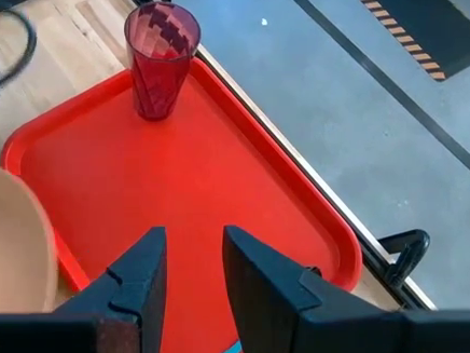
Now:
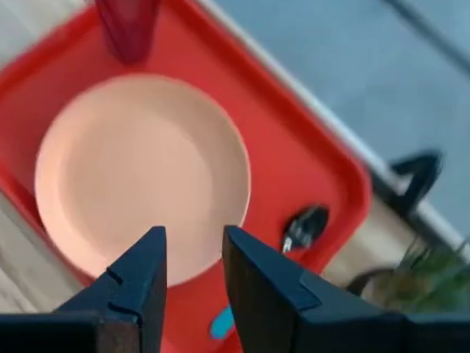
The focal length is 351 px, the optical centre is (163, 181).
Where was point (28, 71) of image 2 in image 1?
[65, 119]
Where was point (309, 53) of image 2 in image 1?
[315, 129]
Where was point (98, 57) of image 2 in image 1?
[127, 114]
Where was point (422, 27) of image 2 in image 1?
[420, 118]
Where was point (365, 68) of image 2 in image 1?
[367, 149]
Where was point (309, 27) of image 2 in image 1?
[316, 106]
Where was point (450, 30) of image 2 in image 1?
[446, 123]
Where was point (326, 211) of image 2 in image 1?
[318, 272]
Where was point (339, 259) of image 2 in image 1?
hidden
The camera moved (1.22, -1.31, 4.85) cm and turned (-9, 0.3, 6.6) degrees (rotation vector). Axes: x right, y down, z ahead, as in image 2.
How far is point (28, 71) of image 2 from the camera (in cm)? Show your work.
Match in image 1: (65, 119)
Lens distortion: small
With the camera's turn undone = (65, 119) rotated by (9, -0.3, -6.6) degrees = (49, 73)
Disparity in x = 49 - 28 = 21 px
Pixels from centre = 49 - 163 = -114 px
Depth = (focal length × move right - pixels from centre × move ahead) / disparity = (351 × 1.22 - (-114) × 4.85) / 21 = (428.22 - (-552.9)) / 21 = 981.12 / 21 = 46.7 cm
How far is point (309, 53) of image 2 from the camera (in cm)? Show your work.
Match in image 1: (315, 129)
Lens distortion: small
With the camera's turn undone = (315, 129) rotated by (9, -0.3, -6.6) degrees = (308, 53)
Disparity in x = 308 - 309 = -1 px, too small to triangulate
Depth ≈ 150.6 cm
